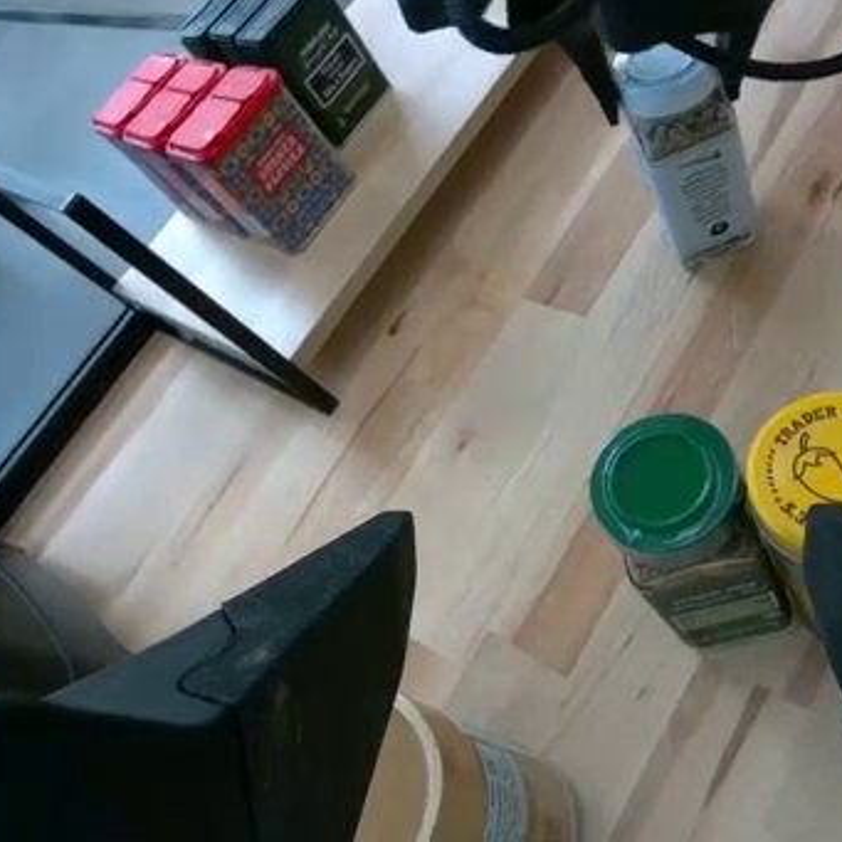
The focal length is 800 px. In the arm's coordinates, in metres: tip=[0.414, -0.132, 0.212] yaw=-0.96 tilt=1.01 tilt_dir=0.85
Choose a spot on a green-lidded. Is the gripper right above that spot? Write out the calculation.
Green-lidded: at (667, 485)
Where the gripper would land: (785, 799)
Error right in the image ≈ -0.008 m
Error up in the image ≈ 0.067 m
Image right, in the arm's axes = (cos(yaw), sin(yaw)) = (cos(-0.96), sin(-0.96)) = (0.574, -0.819)
Image up, in the arm's axes = (-sin(yaw), cos(yaw)) = (0.819, 0.574)
Move = error right * image right + error up * image up = -0.008 * (0.574, -0.819) + 0.067 * (0.819, 0.574) = (0.050, 0.045) m
Target = tip + move = (0.414, -0.132) + (0.050, 0.045) = (0.464, -0.087) m
Distance to move = sqrt(0.050^2 + 0.045^2) = 0.067 m
Lined up (within 0.02 m)? 0.067 >= 0.02, so no
